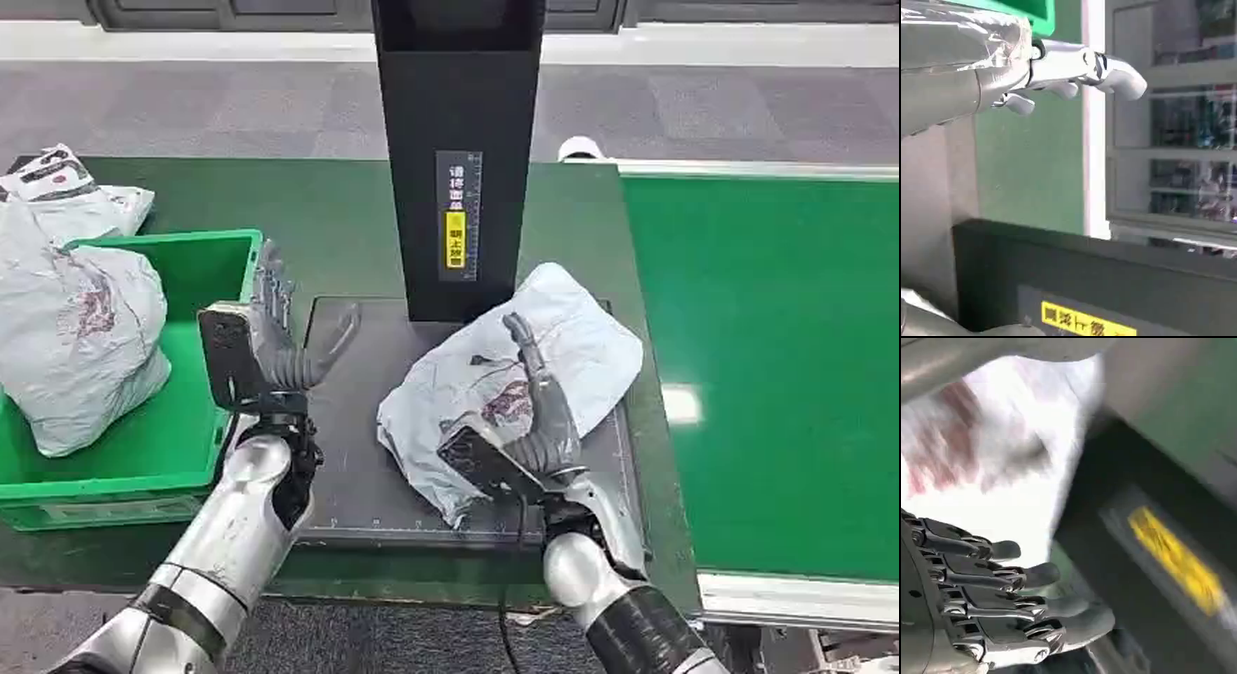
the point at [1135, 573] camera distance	0.280m
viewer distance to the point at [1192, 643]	0.246m
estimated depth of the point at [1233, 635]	0.241m
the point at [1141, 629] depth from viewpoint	0.259m
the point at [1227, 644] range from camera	0.240m
